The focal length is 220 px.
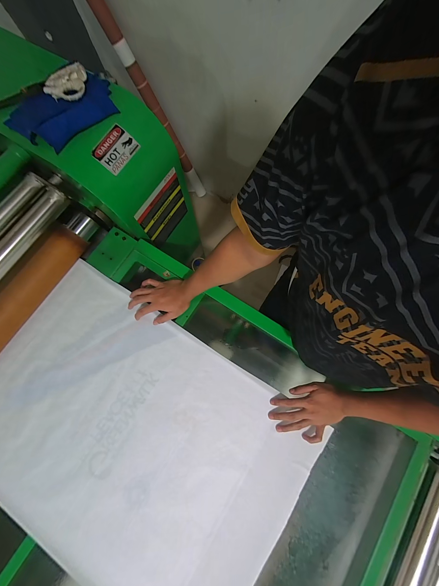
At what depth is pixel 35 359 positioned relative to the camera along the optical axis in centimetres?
64.2

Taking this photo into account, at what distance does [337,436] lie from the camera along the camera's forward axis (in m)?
0.58

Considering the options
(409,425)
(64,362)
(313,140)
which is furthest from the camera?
(64,362)

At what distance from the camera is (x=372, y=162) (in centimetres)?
15.9

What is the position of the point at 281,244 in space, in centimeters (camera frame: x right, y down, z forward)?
(9.7, -7.7, 34.1)

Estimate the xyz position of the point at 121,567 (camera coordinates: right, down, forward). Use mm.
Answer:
(-227, 638, 536)

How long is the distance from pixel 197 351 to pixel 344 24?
1.03 metres

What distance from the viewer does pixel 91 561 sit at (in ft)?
1.79

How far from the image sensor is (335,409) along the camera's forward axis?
0.55 metres

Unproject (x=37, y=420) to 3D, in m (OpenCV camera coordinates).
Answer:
(-0.490, 0.341, 0.615)

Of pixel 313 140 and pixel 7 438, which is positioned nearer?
pixel 313 140

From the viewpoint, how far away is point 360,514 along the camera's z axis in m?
0.56

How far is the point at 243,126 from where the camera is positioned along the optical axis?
103.6 cm

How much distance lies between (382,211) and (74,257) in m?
0.75

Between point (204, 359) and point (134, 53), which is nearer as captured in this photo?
point (204, 359)

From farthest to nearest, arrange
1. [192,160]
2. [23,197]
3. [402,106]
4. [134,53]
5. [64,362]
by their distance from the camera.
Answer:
[192,160], [134,53], [64,362], [23,197], [402,106]

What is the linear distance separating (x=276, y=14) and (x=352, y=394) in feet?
3.49

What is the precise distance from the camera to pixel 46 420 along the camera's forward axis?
61.5cm

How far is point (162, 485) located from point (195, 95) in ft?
4.85

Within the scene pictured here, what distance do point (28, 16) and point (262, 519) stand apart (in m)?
1.88

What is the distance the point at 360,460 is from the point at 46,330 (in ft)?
3.04

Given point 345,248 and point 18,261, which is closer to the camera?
point 345,248

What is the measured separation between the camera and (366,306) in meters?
0.24
